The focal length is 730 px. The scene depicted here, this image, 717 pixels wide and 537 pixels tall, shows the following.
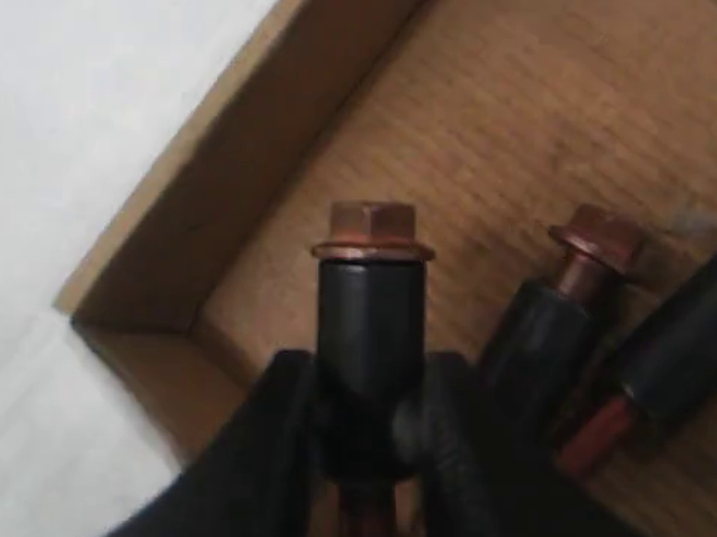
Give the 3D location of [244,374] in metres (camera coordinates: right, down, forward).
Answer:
(-0.026, 0.024, 0.174)

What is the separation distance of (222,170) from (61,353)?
7.2cm

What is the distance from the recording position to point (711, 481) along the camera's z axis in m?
0.150

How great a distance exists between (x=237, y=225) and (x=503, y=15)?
3.12 inches

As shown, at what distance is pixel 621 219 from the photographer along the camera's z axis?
0.149m

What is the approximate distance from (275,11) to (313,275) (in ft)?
0.201

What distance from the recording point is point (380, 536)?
114mm

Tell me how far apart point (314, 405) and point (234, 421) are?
0.71 inches

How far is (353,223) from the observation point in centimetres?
11.6

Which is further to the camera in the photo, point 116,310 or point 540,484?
point 116,310

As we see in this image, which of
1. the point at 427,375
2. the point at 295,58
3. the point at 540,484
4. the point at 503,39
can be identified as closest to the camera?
the point at 540,484

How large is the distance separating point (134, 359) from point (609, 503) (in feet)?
0.332

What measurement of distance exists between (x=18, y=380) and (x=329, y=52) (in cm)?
11.4

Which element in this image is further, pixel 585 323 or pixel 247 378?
pixel 247 378

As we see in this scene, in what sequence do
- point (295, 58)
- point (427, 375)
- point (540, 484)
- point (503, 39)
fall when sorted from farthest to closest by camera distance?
point (503, 39) > point (295, 58) > point (427, 375) > point (540, 484)

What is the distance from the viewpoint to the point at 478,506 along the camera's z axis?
7.9 centimetres

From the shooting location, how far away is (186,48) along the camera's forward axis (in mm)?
187

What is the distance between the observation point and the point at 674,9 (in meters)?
0.159

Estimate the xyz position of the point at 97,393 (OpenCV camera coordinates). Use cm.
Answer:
(-6.4, 3.0, 18.5)

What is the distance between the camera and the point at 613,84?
16.1cm

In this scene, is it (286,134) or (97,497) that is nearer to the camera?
(286,134)

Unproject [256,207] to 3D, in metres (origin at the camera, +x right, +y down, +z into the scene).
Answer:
(-0.024, -0.014, 0.169)

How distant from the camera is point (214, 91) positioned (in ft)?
0.464
